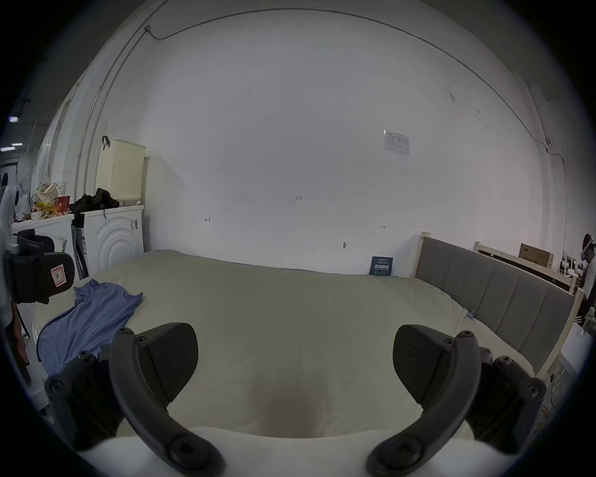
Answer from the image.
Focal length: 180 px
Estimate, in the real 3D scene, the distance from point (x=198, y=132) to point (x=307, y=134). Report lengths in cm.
82.6 centimeters.
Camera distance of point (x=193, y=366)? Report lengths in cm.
6.7 centimeters.
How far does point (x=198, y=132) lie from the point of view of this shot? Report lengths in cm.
104.2 centimeters.
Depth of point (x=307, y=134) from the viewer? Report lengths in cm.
104.6 centimeters.
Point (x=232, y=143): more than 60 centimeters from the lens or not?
Yes.
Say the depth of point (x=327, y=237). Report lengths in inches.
46.0 inches.
